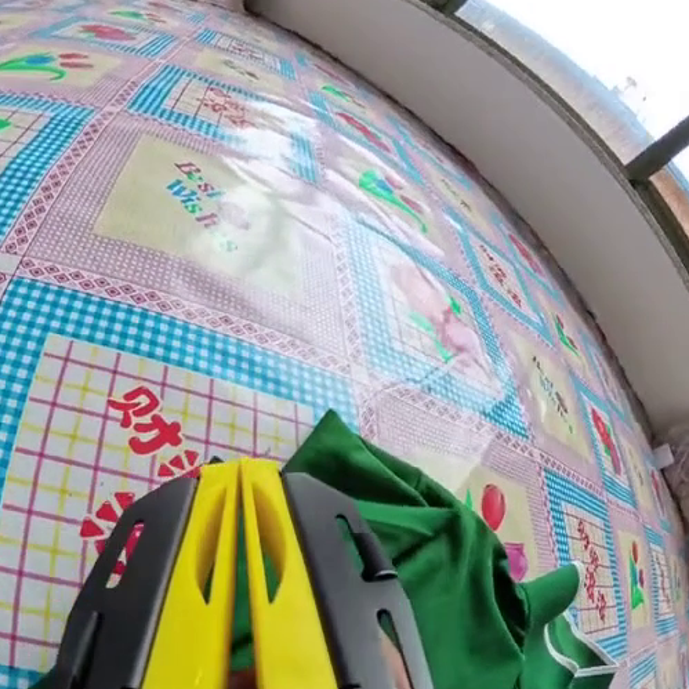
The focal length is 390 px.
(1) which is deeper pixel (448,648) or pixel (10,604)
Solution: Pixel (448,648).
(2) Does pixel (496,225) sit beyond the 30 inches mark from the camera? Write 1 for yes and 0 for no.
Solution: 1
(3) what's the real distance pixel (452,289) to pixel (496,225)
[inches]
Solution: Roughly 24 inches.
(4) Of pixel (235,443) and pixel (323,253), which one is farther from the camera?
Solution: Pixel (323,253).
